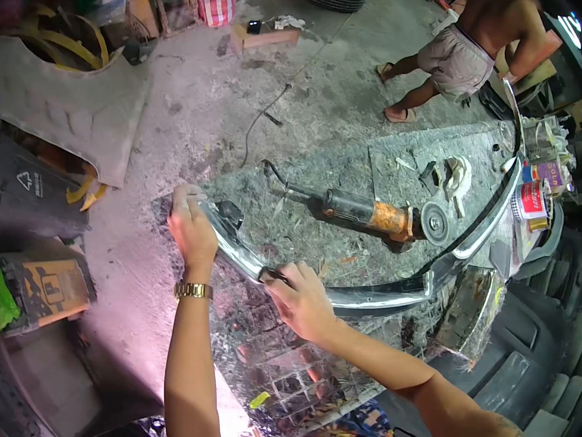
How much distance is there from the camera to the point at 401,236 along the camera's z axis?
44.9 cm

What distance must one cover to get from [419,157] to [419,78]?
1889mm

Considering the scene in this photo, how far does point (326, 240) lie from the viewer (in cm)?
46.2

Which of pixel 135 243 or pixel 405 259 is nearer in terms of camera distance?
pixel 405 259

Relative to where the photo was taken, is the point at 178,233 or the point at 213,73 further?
the point at 213,73

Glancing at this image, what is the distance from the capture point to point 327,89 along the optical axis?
1440 mm

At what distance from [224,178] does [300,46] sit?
162.5 cm

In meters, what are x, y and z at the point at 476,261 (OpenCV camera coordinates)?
(0.623, 0.134, 0.596)

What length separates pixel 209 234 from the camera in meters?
0.317

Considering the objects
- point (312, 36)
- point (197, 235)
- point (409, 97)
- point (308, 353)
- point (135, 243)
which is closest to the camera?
point (197, 235)

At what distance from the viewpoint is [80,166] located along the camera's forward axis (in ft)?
3.650

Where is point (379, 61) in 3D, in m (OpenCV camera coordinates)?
(0.755, -1.314, 1.547)

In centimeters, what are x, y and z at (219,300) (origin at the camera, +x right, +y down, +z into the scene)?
(-12.4, 14.3, 37.9)

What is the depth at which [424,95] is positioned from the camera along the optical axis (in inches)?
45.31

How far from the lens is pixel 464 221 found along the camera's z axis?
0.588 m

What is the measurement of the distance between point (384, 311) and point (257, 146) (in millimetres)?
1111

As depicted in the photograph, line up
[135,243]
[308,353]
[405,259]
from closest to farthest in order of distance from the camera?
1. [308,353]
2. [405,259]
3. [135,243]

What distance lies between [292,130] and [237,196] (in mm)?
1053

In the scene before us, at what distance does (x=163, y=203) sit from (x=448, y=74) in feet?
4.482

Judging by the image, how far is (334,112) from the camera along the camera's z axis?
1.447 metres

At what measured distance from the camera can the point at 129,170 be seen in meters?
1.137

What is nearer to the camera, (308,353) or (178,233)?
(178,233)

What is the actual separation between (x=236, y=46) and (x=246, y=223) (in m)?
1.526
